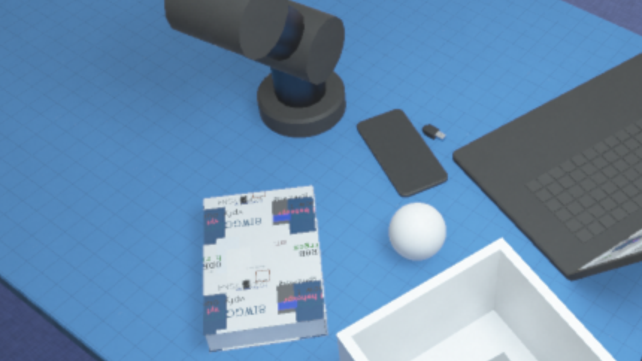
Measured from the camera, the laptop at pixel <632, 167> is 111.5 cm away.
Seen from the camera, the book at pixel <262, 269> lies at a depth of 103.8 cm.
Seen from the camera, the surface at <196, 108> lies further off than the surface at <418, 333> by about 31.7 cm.
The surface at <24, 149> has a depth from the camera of 123.9 cm.
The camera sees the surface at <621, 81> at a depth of 121.8 cm.
